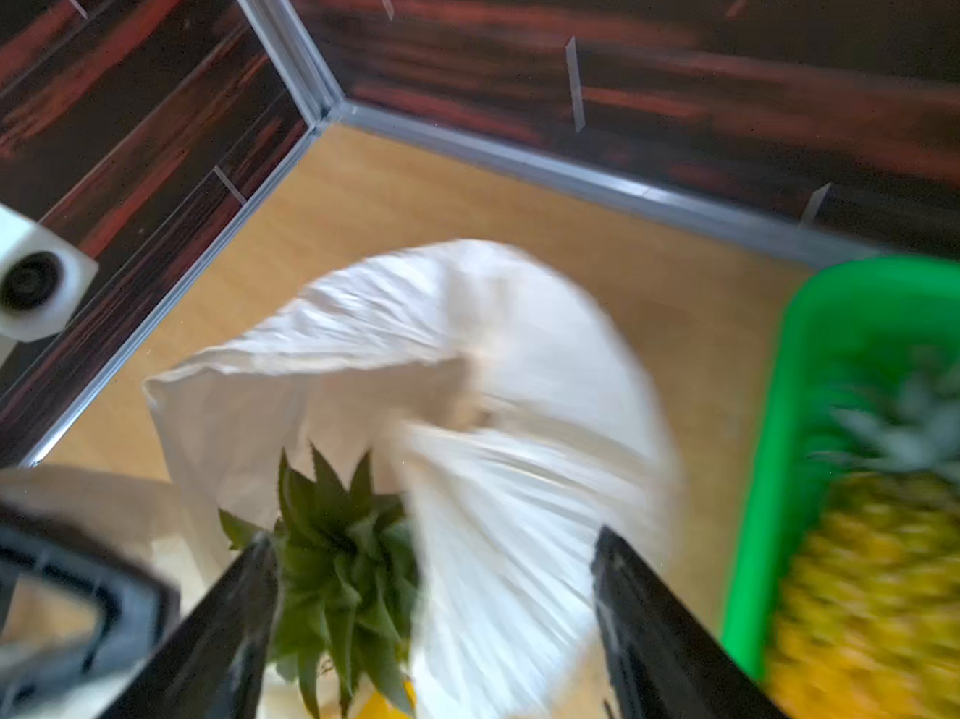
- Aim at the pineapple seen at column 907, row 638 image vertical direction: down
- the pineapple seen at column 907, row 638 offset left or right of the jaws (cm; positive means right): +22
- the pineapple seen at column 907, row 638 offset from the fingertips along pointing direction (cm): 7
